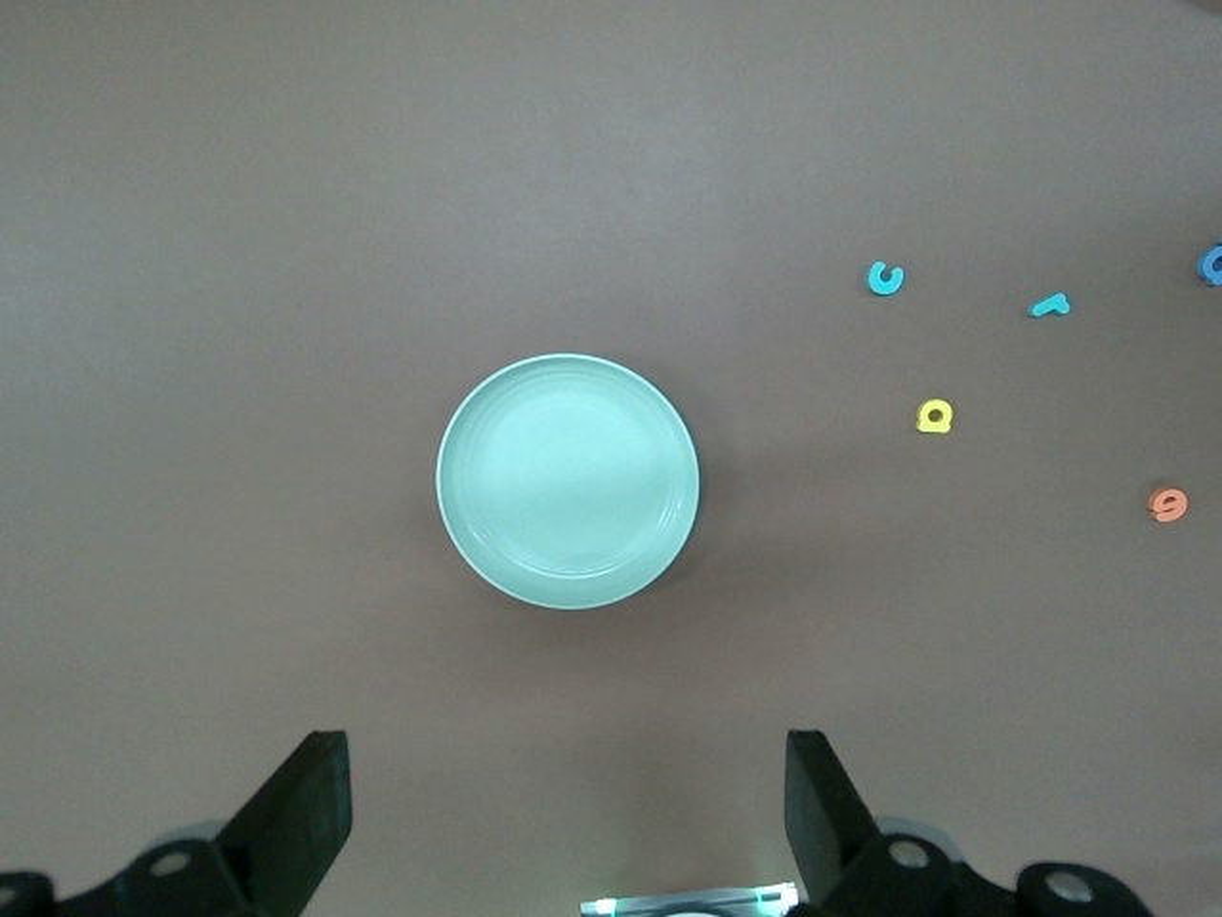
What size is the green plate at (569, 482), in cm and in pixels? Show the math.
Real size ≈ 19.9 cm
Edges: (436, 482), (699, 482)
Size in pixels = 699 − 436 = 263 px
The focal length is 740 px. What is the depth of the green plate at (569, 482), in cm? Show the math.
Depth = focal length × real size / size in pixels = 740 × 19.9 / 263 = 56.0 cm
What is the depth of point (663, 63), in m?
0.518
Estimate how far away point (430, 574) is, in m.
0.603
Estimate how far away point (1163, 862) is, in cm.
64.0
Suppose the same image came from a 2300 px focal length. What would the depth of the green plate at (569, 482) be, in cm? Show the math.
Depth = focal length × real size / size in pixels = 2300 × 19.9 / 263 = 174.0 cm
